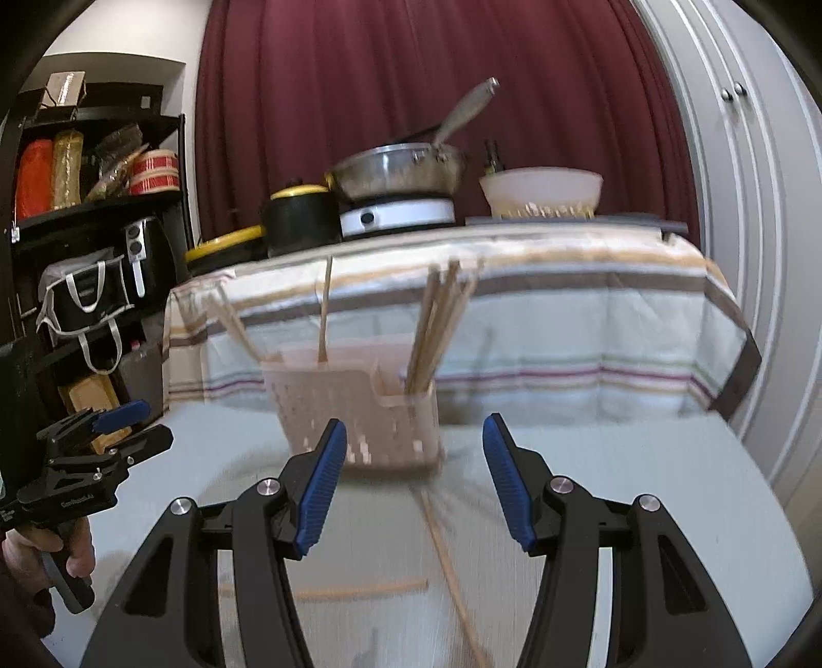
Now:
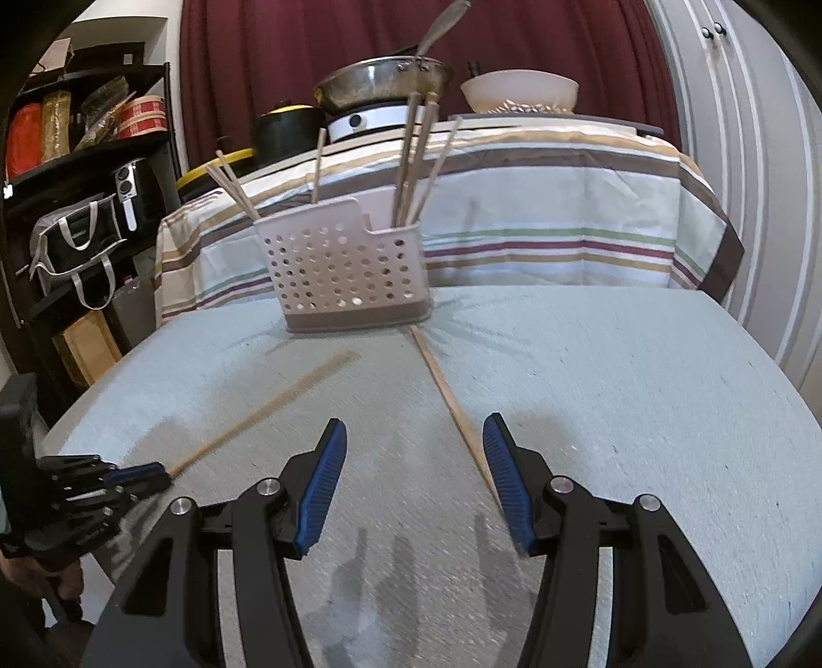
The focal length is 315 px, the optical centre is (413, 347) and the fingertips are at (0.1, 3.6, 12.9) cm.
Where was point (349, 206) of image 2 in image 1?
[358, 375]
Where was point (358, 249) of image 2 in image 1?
[368, 413]
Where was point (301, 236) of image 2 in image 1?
[308, 391]
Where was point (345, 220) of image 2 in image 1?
[354, 386]
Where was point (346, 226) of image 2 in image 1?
[355, 392]
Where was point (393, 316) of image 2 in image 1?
[402, 474]
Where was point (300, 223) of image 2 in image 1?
[307, 379]
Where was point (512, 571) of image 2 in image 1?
out of view
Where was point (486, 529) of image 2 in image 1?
out of view
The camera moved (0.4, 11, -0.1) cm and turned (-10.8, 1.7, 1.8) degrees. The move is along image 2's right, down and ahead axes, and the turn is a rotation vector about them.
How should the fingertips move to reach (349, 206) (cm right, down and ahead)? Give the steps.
Match in image 1: (358, 375)
Lens distortion: too large to triangulate
Depth ≈ 28.5 cm
Right of the camera ≈ -6.4 cm
Down from the camera ≈ -13.9 cm
From the fingertips = (right, down, depth) − fingertips = (-6.4, -13.9, 28.5) − (0.1, 3.6, 12.9) = (-6.5, -17.5, 15.6) cm
If I closed now, would that point be between the fingertips? no
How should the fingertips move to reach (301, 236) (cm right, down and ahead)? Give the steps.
Match in image 1: (308, 391)
Lens distortion: too large to triangulate
Depth ≈ 30.9 cm
Right of the camera ≈ -12.1 cm
Down from the camera ≈ -11.9 cm
From the fingertips = (right, down, depth) − fingertips = (-12.1, -11.9, 30.9) − (0.1, 3.6, 12.9) = (-12.2, -15.5, 18.0) cm
If I closed now, would that point be between the fingertips? no
